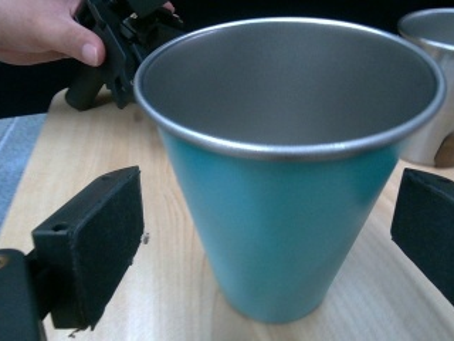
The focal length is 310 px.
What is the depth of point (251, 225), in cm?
8.9
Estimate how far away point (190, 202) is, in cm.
10.2
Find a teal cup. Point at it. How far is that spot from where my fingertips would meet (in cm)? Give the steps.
Where the fingertips would meet: at (260, 188), depth ≈ 11.2 cm
Teal cup: at (288, 101), depth ≈ 13.8 cm
Ahead = object depth − fingertip depth = 13.8 − 11.2 = 2.6 cm
Right of the fingertips ≈ 1.4 cm
Down from the fingertips ≈ -3.7 cm
Total distance = √(ahead² + right² + down²) = √(2.6² + 1.4² + (-3.7)²) = 4.7 cm
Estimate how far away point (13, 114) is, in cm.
115.6
